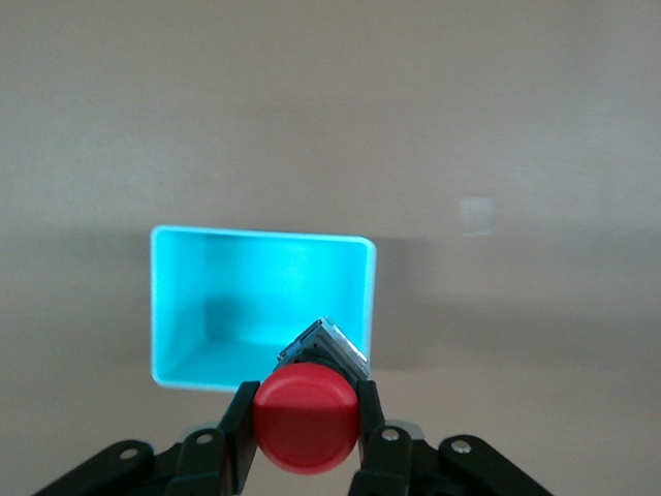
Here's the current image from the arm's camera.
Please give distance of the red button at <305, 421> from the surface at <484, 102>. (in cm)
27.1 cm
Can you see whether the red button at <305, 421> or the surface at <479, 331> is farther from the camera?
the surface at <479, 331>
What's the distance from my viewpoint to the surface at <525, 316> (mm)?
323 mm
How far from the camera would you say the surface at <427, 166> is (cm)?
31.2 cm
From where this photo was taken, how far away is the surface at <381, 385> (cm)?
33.6 cm
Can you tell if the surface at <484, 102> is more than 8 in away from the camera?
yes
